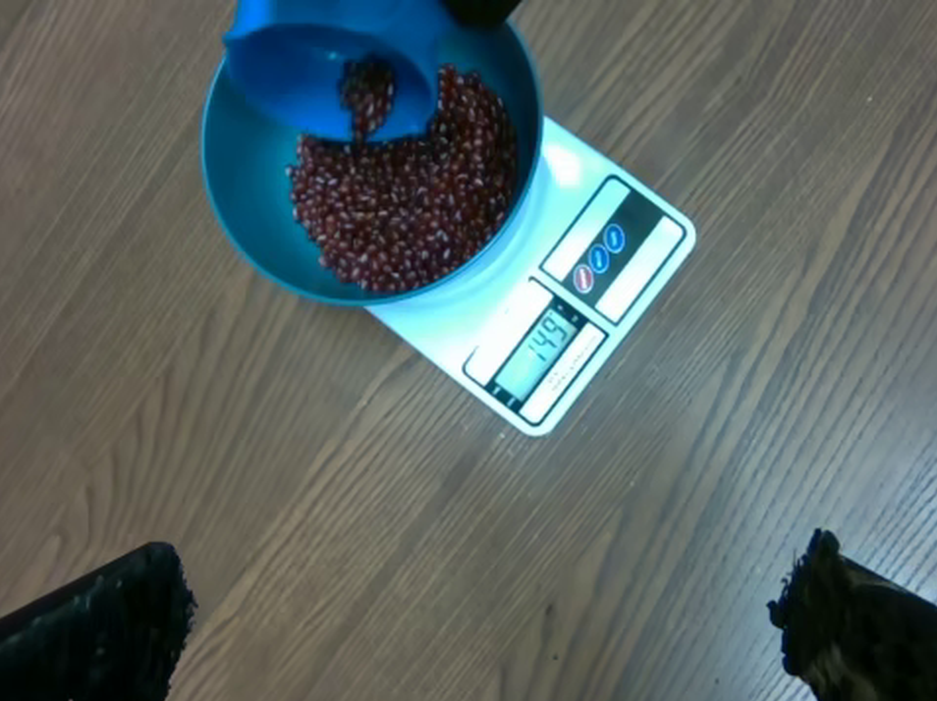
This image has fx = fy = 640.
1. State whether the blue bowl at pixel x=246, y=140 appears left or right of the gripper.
Left, that's it.
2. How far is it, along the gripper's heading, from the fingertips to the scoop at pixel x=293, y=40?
Roughly 21.7 cm.
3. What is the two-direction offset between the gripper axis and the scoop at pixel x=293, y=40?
In the gripper's own frame, pointing the fingers straight at the scoop at pixel x=293, y=40 calls for a shift of 8.4 cm to the left and 7.4 cm up.
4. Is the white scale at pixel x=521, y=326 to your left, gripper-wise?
No.
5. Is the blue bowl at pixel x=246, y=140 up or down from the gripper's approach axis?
To aim directly at the blue bowl at pixel x=246, y=140, the end effector must shift, in its own frame, up.
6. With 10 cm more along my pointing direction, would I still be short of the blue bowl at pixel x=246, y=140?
Yes.
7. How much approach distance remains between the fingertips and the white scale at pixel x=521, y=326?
Looks like 26.4 cm.
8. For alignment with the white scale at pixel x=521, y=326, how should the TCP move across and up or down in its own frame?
The gripper should go 1.2 cm to the right and 7.4 cm down.
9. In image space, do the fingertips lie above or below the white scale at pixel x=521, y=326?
The fingertips appear below the white scale at pixel x=521, y=326 in the picture.
